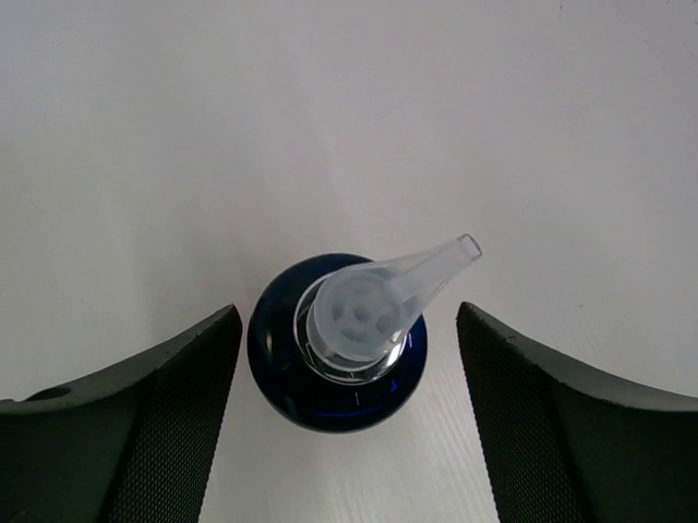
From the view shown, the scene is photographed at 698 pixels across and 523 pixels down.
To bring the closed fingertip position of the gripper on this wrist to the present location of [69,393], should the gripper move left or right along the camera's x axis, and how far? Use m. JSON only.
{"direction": "left", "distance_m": 0.049}

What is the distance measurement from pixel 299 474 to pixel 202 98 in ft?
0.849

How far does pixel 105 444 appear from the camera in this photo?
69mm

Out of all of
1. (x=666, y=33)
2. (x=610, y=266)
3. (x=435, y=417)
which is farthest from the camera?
(x=666, y=33)

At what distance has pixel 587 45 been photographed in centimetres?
36.7

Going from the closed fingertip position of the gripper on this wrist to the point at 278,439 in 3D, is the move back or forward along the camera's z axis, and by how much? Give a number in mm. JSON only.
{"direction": "forward", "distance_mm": 96}

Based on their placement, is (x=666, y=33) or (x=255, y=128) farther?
(x=666, y=33)

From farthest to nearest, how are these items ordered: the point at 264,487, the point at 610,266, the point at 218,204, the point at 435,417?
the point at 610,266 → the point at 218,204 → the point at 435,417 → the point at 264,487

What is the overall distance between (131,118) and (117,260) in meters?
0.104

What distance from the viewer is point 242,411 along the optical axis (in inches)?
9.74

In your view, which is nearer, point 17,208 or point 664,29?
point 17,208

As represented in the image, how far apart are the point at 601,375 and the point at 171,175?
0.274 meters

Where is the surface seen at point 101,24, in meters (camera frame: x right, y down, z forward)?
(-0.185, -0.178, 0.312)

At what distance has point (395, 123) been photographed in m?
0.318

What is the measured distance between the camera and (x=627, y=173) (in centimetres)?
33.1

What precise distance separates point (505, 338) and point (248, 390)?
182 mm

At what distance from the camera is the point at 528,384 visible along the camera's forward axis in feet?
0.297

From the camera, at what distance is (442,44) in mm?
346

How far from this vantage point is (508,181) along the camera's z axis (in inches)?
12.42

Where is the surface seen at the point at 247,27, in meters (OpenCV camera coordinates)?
(-0.082, -0.184, 0.327)

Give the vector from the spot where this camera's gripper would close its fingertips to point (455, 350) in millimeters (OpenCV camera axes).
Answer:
(68, 37, 124)

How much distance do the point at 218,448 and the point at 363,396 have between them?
15.6cm

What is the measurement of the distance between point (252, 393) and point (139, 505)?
0.570 feet

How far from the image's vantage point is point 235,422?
0.804ft

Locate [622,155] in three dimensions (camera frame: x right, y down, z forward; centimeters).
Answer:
(21.4, -8.7, 33.6)

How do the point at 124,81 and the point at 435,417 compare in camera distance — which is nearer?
the point at 435,417

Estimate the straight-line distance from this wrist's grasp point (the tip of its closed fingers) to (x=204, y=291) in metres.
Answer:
0.146
